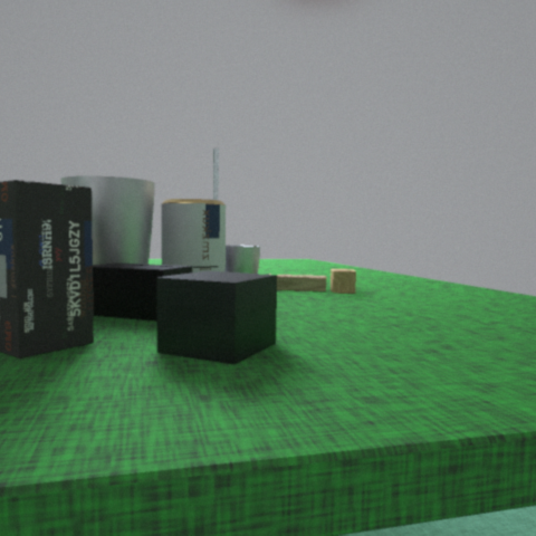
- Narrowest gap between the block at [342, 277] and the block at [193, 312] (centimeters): 28.0
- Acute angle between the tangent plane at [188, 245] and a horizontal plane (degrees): 90
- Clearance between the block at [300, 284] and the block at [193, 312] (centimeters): 27.3
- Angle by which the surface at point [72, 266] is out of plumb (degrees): 0
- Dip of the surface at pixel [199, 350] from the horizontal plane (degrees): 90
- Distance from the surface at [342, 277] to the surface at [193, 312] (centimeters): 34.2
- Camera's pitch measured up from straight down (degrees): 86
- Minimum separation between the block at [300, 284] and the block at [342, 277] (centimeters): 0.6
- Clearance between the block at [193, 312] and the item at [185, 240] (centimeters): 18.3
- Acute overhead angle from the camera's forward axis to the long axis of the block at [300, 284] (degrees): 84
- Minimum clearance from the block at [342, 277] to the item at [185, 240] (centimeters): 13.5
